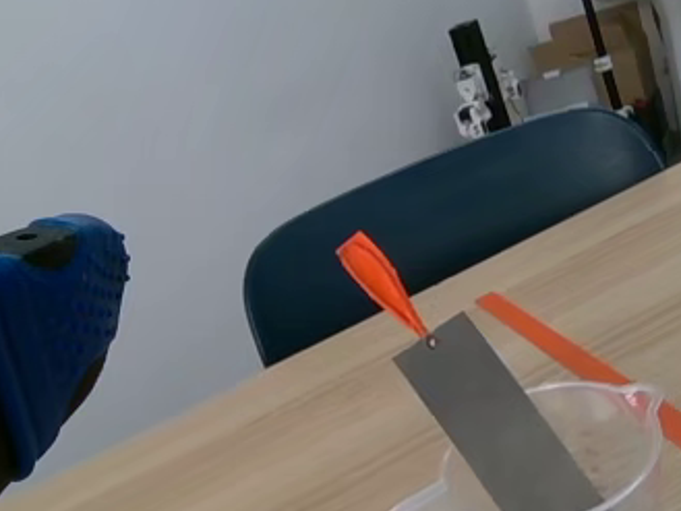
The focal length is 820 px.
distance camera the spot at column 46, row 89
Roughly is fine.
~123cm.
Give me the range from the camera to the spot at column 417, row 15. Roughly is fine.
~209cm.
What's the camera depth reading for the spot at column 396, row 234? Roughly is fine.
~81cm.
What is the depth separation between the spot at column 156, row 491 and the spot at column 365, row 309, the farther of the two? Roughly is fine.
~21cm.
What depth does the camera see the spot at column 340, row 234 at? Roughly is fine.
~81cm.
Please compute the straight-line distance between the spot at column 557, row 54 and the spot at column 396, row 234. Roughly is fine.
~199cm.
